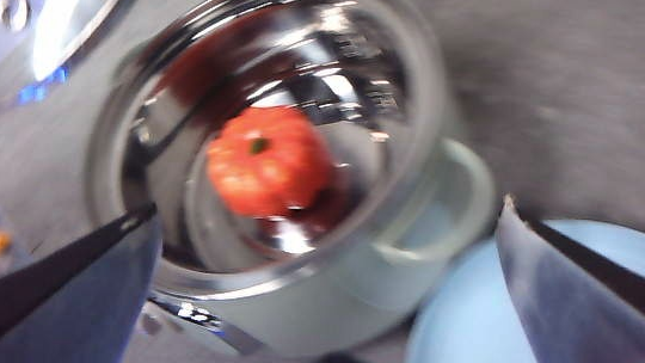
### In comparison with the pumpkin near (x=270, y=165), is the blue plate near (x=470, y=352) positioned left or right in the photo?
right

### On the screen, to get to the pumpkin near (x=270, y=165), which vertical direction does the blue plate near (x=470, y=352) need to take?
up

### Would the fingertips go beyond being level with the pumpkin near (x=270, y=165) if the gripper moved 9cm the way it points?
No.

